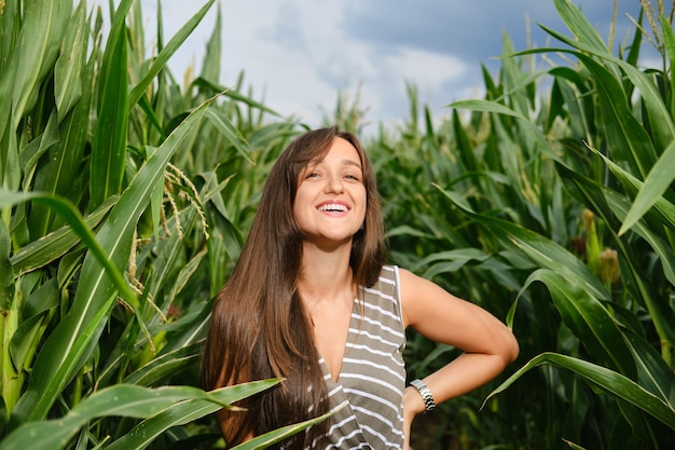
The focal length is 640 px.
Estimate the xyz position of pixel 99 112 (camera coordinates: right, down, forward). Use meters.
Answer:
(-0.33, -0.16, 0.89)

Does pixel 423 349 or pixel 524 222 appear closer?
pixel 524 222

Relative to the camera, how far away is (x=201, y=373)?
1.15 m

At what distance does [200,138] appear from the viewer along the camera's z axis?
1.75 metres

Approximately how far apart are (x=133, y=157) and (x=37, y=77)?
0.42m

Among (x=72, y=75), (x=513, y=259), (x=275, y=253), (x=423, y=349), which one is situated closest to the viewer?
(x=72, y=75)

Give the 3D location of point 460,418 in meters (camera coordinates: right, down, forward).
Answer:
(0.45, 0.70, 2.33)

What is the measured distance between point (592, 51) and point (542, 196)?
2.24ft

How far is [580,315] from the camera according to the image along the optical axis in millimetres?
1066

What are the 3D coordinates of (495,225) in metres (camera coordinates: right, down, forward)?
(0.30, 0.00, 1.24)

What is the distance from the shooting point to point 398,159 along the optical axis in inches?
125

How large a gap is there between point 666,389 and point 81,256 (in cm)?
96

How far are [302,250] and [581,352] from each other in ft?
2.56

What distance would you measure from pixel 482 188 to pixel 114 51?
1416 millimetres

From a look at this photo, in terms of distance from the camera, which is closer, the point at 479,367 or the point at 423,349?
the point at 479,367

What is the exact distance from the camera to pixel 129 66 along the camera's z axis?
57.2 inches

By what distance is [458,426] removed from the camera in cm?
250

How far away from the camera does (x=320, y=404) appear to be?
1096mm

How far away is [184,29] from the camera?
1.02m

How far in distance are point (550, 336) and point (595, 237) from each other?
261 millimetres

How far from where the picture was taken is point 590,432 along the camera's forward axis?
1482 millimetres

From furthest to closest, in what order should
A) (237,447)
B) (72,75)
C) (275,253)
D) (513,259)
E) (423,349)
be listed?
(423,349)
(513,259)
(275,253)
(72,75)
(237,447)

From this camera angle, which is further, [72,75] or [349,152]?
[349,152]
